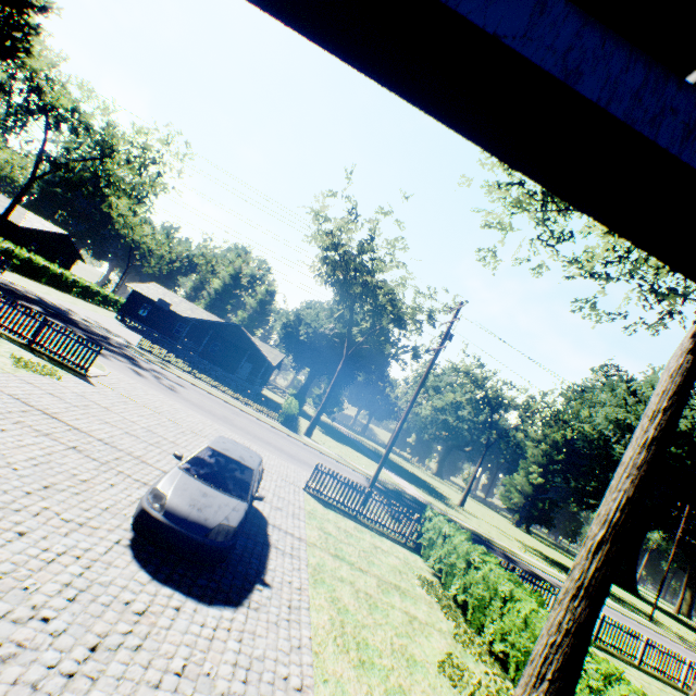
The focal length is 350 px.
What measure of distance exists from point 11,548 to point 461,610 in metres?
11.7

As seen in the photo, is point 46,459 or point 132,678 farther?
point 46,459

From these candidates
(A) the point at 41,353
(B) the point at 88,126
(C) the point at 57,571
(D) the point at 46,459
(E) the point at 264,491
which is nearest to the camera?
(C) the point at 57,571

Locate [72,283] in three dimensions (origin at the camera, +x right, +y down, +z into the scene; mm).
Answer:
(-35277, -8280, 44531)

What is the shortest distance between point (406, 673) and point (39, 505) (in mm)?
7218

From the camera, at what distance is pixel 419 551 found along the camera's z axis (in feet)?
49.3

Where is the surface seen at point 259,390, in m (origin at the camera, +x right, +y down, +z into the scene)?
(-12.98, 6.29, 50.97)

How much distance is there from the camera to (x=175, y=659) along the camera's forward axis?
4.43m

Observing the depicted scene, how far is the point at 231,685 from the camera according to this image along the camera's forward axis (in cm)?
448

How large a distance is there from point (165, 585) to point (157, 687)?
5.65ft

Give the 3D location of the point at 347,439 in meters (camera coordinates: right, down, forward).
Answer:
(-0.08, 14.27, 54.03)

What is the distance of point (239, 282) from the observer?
79.9 metres

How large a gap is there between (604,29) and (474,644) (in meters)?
12.5

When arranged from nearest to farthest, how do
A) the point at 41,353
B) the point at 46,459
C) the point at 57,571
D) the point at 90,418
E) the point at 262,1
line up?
the point at 262,1, the point at 57,571, the point at 46,459, the point at 90,418, the point at 41,353

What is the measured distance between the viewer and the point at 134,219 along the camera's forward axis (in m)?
79.2

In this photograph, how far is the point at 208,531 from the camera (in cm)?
618

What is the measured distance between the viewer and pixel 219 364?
45.8 meters

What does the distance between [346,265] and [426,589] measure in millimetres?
27754

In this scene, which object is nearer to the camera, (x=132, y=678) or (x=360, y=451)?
(x=132, y=678)

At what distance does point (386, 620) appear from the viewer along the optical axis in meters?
8.09

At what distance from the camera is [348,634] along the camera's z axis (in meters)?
6.82

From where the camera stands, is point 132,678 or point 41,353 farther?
point 41,353

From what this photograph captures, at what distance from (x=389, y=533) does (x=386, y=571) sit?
14.6ft
